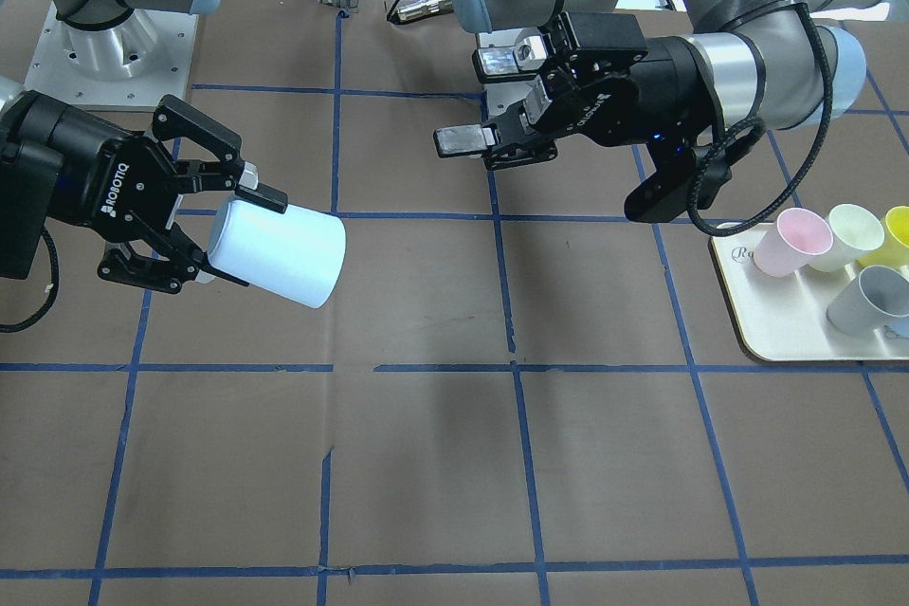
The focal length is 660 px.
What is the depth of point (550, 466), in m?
0.802
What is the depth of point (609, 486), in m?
0.793
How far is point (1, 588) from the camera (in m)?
0.713
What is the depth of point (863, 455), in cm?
82.8
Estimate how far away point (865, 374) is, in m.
0.878
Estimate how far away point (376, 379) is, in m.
0.848
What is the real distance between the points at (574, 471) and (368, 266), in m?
0.378
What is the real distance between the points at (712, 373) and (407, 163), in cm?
52.2
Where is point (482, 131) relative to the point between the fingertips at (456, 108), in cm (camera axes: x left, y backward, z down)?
-2.6, -5.2, 0.4
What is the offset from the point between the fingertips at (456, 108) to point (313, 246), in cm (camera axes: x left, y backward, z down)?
10.0, -3.6, 9.1
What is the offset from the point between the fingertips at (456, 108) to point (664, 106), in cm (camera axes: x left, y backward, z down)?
-14.3, -0.6, -0.3
